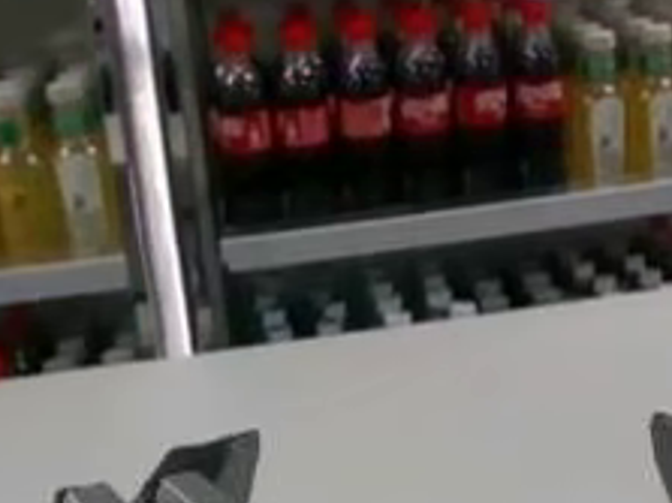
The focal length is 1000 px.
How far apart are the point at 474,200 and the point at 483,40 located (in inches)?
7.49

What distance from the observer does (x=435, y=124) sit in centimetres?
117.2

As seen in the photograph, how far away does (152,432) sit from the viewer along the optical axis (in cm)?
55.2

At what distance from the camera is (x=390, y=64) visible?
1.19 metres

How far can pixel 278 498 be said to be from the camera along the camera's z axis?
47.1 centimetres

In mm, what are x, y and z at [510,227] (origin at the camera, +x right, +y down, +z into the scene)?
(211, -29, 1179)

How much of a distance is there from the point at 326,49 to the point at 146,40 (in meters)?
0.28

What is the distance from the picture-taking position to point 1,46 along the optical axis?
4.732ft

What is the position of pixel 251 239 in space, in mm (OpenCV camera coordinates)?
(-92, -14, 1151)

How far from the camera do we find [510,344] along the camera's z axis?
1.992 feet

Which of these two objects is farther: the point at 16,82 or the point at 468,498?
the point at 16,82

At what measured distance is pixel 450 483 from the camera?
1.531ft

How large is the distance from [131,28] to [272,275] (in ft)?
1.61

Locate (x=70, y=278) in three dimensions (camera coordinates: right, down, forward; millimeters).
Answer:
(-292, 30, 1153)

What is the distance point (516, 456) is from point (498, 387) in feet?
0.26

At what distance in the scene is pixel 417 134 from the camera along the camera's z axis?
117.4cm

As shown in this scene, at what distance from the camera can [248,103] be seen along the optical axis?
115.2 centimetres

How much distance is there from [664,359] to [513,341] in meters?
0.09

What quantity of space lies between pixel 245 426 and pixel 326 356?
9.4cm
